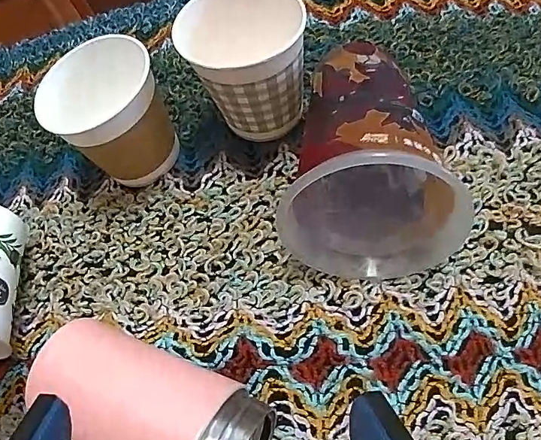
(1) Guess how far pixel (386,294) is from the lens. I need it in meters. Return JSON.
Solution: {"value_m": 0.236}
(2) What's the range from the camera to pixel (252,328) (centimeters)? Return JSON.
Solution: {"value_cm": 23.8}
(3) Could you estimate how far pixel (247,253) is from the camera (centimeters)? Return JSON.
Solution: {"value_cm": 26.0}
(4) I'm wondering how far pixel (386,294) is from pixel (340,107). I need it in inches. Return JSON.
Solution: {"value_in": 3.9}
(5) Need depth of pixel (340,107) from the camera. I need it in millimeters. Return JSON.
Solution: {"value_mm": 211}
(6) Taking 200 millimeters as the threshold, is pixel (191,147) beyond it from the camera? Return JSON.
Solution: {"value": true}
